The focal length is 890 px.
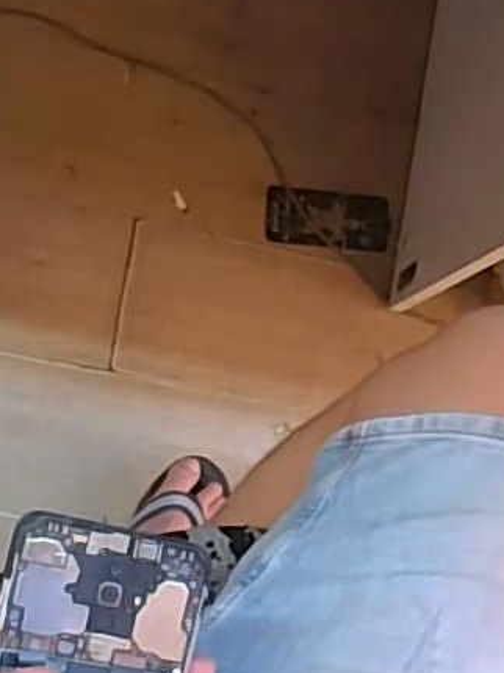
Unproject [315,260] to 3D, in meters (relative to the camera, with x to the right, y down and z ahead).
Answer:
(0.076, -0.090, 1.127)

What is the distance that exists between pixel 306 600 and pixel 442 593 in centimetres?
7.4

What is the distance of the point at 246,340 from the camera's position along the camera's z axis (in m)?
1.070

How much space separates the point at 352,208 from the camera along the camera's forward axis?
1157 mm

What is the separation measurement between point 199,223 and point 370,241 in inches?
8.56

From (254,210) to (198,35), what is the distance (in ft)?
0.755

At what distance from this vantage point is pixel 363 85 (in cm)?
118.9

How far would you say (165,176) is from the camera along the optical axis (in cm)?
110.6

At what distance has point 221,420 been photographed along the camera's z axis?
1.039 meters

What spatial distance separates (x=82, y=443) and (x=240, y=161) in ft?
1.314

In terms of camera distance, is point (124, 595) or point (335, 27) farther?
point (335, 27)

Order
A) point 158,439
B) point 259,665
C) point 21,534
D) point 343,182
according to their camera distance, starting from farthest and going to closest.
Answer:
point 343,182 → point 158,439 → point 259,665 → point 21,534

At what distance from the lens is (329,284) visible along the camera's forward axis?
111.9cm

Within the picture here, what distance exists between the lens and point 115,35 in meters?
1.127

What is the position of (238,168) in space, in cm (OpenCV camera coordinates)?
(-1.9, -20.3, 113.2)

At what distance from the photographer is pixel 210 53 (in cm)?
115.5

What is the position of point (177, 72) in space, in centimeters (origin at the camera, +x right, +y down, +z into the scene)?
(-9.4, -31.9, 113.8)

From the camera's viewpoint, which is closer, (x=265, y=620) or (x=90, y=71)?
(x=265, y=620)

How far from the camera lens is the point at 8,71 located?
1.082 metres

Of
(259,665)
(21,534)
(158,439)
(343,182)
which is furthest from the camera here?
(343,182)

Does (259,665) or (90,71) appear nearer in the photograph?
(259,665)

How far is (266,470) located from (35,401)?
16.56 inches

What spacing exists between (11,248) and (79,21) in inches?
11.64
